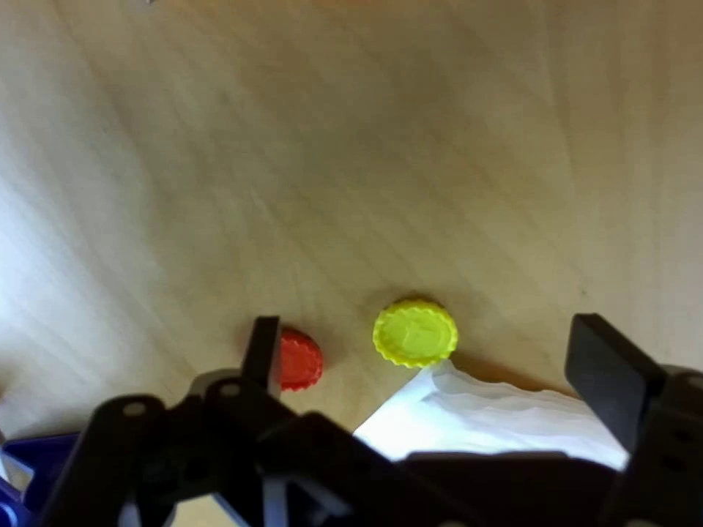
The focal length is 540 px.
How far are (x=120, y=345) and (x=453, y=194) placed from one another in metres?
0.16

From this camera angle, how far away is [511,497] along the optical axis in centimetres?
8.7

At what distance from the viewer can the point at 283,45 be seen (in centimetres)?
15.1

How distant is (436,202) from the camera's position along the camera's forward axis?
0.18 metres

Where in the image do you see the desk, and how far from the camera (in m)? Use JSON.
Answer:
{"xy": [367, 183], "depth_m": 0.176}

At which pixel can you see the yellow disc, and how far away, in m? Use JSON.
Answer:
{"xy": [415, 332], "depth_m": 0.208}

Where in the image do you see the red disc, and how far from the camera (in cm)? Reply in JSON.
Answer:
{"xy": [300, 361], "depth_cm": 22.3}

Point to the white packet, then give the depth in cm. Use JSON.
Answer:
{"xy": [499, 416], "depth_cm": 21.1}

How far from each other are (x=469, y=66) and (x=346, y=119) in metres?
0.04

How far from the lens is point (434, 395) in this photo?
20.7 centimetres

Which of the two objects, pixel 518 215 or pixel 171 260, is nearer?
pixel 518 215

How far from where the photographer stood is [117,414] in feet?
0.33

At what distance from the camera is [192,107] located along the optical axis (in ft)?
0.54

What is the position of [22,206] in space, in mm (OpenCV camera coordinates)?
(-122, -21, 193)

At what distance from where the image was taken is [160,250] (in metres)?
0.20

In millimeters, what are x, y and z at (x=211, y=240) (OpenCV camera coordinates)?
(-52, -8, 195)

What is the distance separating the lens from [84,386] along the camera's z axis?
255mm

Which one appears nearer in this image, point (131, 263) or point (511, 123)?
point (511, 123)

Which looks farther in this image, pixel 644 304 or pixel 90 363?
pixel 90 363

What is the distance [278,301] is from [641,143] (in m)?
0.13

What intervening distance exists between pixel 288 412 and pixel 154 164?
110 mm
